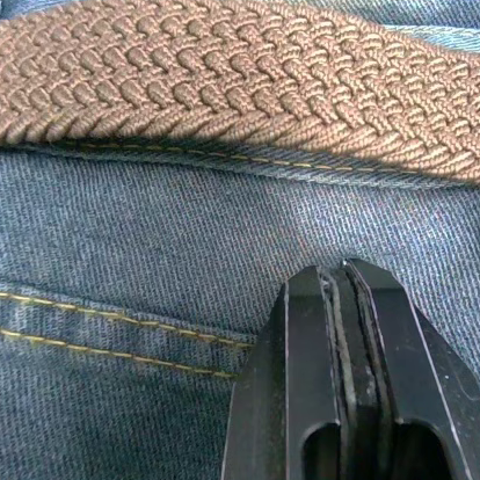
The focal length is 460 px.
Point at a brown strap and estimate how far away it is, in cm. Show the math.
Pixel: (157, 65)
Opposite edges: (306, 150), (315, 10)
Size in the image = sqrt((315 - 306)**2 + (150 - 10)**2) = 140 px
Actual size ~ 2.9 cm
Distance from the camera = focal length * actual size / size in the image = 460 * 2.9 / 140 = 9.5 cm
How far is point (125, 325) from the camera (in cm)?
9.2
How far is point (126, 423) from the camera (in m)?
0.087
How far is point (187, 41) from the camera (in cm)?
9.2
